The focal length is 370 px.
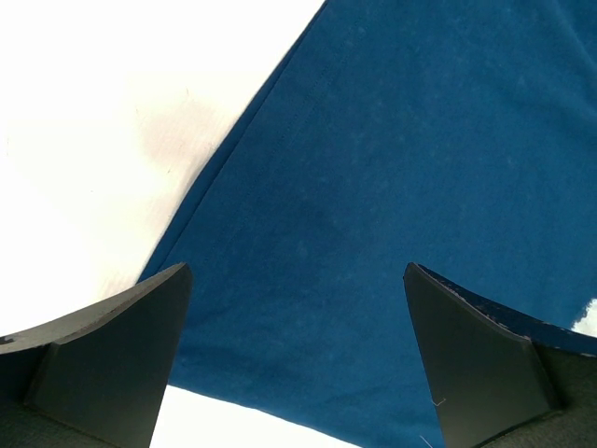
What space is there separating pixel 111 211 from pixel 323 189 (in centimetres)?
11.6

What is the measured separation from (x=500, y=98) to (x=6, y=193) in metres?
0.284

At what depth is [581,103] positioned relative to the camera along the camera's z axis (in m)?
0.237

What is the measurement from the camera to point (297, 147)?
0.206 m

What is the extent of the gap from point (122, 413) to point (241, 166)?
5.32 inches

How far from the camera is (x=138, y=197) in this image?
0.194 m

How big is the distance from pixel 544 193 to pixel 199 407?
25.6 cm

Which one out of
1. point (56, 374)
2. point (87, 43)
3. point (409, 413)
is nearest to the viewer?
point (56, 374)

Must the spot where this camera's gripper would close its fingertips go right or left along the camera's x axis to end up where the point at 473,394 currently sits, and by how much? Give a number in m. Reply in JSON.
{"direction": "right", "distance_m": 0.045}

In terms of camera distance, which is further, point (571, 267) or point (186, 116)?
point (571, 267)

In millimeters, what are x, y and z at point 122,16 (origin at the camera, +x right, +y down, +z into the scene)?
(-90, -108, 184)

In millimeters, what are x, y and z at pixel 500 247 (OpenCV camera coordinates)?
(131, 12, 238)

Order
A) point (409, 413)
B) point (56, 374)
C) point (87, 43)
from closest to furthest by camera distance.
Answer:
point (56, 374)
point (87, 43)
point (409, 413)

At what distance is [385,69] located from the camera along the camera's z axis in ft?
0.692

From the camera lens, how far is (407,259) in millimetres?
226

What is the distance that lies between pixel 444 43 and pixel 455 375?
19.4 centimetres

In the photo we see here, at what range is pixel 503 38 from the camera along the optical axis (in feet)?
0.729

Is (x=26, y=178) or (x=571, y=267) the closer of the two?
(x=26, y=178)

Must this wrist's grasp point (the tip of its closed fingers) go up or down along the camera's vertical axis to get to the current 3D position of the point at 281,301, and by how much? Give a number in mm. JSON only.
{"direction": "down", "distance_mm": 24}

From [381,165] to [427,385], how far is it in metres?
0.145

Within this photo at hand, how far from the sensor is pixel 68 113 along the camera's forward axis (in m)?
0.184

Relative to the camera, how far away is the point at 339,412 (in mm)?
225

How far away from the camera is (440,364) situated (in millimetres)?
113

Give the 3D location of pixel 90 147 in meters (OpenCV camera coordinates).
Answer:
(-0.109, -0.043, 0.188)

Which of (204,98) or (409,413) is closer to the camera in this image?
(204,98)

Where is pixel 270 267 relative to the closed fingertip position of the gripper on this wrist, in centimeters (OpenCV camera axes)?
(-1.5, 0.4, 6.1)

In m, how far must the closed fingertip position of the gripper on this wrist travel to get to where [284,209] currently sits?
0.066
